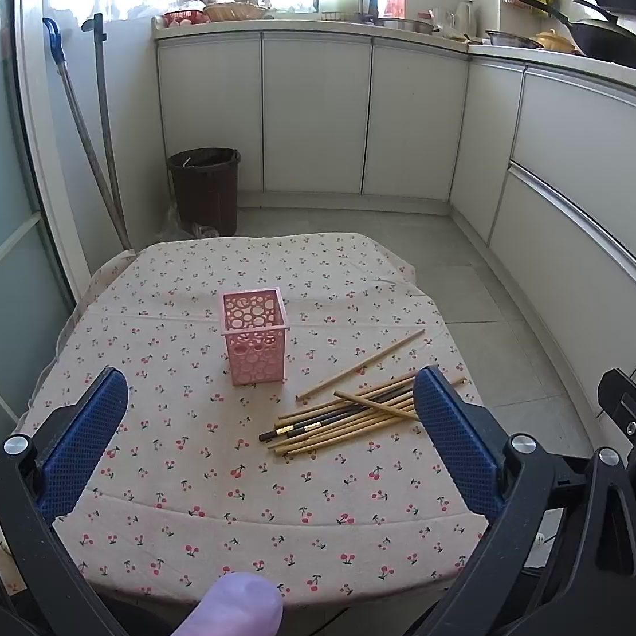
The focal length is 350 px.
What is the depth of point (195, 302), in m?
0.579
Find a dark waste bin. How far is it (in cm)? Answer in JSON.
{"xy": [203, 174], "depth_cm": 109.7}
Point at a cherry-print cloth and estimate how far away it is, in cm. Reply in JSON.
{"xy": [184, 502], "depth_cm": 30.7}
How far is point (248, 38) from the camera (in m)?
1.072
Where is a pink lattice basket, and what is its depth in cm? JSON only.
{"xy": [254, 355], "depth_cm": 41.1}
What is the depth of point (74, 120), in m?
0.650
